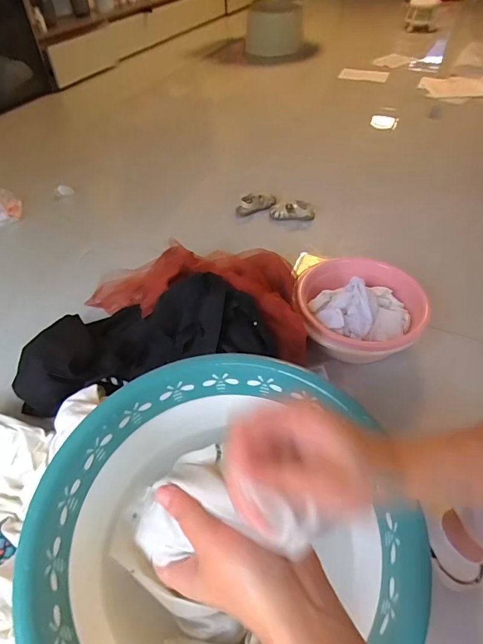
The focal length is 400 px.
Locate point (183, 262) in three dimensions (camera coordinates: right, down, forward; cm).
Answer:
(-15.7, -16.0, 106.9)

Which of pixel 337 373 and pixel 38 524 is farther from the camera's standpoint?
pixel 337 373

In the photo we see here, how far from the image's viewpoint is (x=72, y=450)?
42.7cm

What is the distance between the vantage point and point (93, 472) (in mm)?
449

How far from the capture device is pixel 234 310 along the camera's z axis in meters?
0.782

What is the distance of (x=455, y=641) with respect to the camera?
0.615 m

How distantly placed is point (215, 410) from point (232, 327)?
0.262 metres

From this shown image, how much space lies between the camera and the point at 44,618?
1.114ft

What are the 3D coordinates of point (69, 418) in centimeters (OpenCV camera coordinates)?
(-32.7, 18.4, 75.5)

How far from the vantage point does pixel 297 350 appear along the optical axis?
31.25 inches

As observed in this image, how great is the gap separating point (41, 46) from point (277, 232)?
1.951 metres

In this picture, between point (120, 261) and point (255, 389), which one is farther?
point (120, 261)

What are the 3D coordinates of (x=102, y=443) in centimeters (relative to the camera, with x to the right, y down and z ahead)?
(-16.0, 13.9, 45.6)

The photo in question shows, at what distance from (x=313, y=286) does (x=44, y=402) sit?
0.687 m

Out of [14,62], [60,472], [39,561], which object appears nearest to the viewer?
[39,561]

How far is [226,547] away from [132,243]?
1.380 m

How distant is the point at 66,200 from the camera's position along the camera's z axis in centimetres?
153.5

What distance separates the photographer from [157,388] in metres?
0.488

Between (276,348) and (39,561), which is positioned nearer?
(39,561)

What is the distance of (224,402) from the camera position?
53.7 centimetres

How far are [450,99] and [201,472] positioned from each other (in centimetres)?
283.7

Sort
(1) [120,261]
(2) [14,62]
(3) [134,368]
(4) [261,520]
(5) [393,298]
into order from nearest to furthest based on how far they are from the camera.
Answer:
(4) [261,520] → (3) [134,368] → (5) [393,298] → (1) [120,261] → (2) [14,62]

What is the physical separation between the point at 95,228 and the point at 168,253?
2.087 ft
